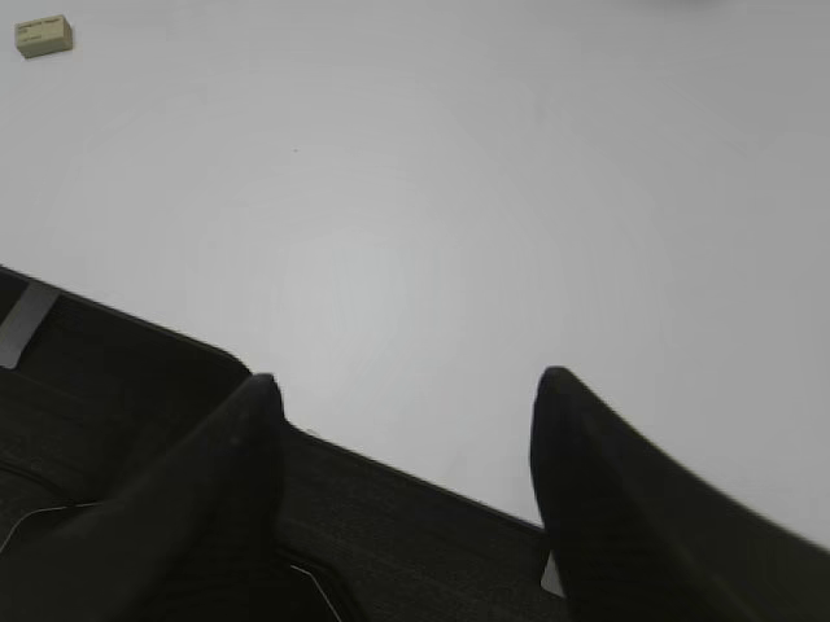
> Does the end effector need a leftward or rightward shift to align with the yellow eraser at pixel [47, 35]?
left
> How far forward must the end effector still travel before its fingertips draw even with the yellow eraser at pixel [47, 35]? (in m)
0.349 metres
